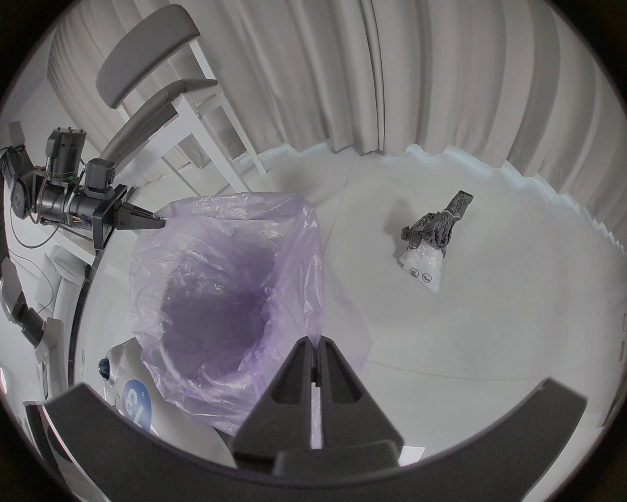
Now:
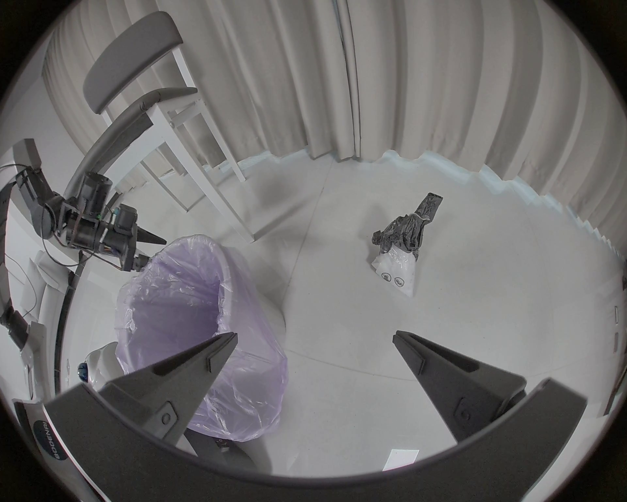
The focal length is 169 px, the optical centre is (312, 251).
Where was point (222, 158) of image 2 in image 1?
[242, 150]
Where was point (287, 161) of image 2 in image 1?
[308, 154]
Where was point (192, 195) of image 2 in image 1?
[211, 187]
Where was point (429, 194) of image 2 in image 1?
[460, 192]
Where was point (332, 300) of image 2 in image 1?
[359, 295]
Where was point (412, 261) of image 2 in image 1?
[440, 257]
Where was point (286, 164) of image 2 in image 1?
[307, 157]
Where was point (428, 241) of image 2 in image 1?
[454, 238]
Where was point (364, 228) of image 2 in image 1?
[390, 223]
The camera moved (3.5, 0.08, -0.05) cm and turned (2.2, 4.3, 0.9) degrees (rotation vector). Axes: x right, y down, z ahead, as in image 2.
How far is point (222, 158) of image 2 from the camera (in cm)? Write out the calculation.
Same point in image 1: (242, 150)
Lens distortion: too large to triangulate
Depth by eye ≈ 81.6 cm
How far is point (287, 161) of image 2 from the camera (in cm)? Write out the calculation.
Same point in image 1: (308, 154)
Lens distortion: too large to triangulate
Depth by eye ≈ 70.8 cm
